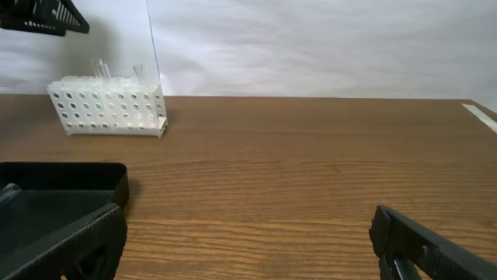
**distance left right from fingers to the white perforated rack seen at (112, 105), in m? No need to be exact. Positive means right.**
-0.26

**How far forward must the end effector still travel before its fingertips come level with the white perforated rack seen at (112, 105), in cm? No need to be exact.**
32

